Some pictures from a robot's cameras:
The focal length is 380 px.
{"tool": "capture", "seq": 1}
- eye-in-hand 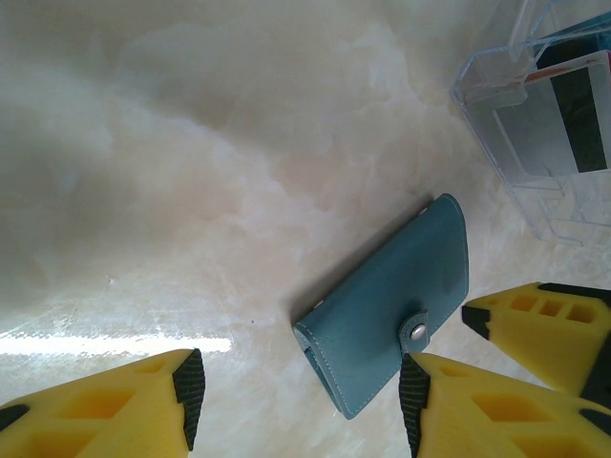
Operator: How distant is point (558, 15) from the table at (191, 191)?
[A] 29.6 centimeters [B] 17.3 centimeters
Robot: B
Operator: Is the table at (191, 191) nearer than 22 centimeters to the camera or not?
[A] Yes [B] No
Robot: A
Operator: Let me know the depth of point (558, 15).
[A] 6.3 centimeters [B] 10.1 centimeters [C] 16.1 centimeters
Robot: C
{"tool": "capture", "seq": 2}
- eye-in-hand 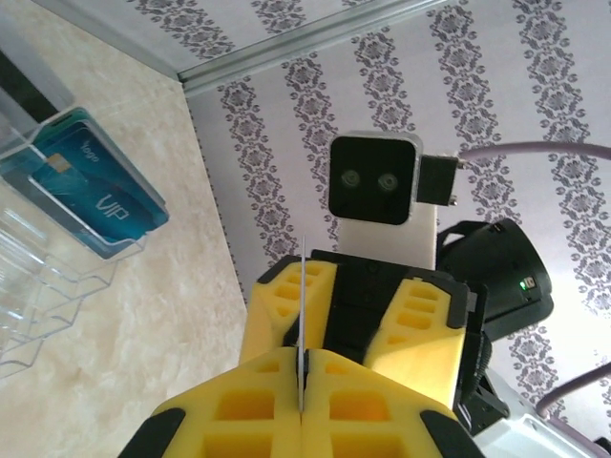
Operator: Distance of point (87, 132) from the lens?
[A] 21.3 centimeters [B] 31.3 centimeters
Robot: A
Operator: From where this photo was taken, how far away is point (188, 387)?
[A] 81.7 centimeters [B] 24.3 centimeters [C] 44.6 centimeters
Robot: C
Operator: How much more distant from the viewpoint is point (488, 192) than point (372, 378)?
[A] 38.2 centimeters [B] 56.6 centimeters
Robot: B
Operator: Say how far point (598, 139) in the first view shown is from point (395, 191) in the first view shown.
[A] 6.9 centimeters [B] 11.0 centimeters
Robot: B
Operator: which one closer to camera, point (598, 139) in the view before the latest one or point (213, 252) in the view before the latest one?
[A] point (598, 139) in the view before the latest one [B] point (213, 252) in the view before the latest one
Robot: B
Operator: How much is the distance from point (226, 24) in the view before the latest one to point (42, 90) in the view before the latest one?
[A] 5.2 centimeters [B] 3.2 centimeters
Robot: A
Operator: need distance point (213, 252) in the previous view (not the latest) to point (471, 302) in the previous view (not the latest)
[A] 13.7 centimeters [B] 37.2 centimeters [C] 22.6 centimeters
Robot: A
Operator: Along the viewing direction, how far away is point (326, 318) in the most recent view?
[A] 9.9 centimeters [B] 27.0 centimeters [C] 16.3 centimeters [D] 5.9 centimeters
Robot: C
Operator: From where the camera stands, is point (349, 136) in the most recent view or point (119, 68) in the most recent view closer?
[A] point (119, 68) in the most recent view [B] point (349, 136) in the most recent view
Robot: B
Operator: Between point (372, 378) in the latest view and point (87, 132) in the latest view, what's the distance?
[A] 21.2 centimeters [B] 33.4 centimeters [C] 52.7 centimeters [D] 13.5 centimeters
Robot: A
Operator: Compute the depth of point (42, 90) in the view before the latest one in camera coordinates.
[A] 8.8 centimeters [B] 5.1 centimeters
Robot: A
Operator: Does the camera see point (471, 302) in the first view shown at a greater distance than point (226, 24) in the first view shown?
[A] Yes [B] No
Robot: A
